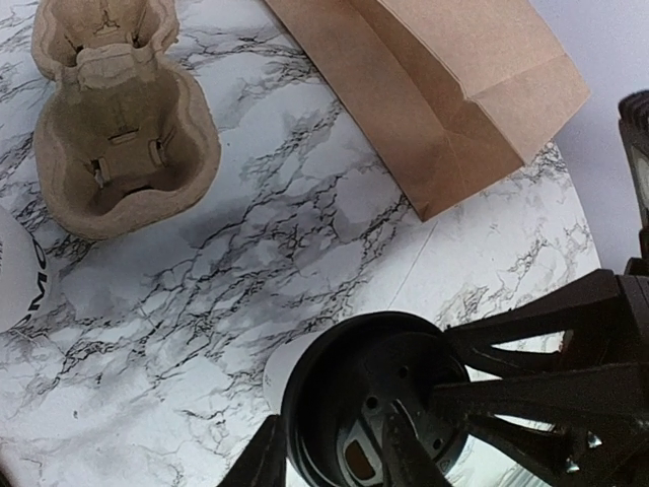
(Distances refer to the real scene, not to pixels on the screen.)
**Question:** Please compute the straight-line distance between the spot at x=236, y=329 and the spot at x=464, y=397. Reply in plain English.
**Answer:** It's about 0.155 metres.

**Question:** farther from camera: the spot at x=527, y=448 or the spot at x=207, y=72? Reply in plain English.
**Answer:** I'd go with the spot at x=207, y=72.

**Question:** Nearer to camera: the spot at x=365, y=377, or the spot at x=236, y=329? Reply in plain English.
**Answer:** It looks like the spot at x=365, y=377 is nearer.

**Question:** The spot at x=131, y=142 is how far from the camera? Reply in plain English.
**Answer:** Approximately 0.196 metres.

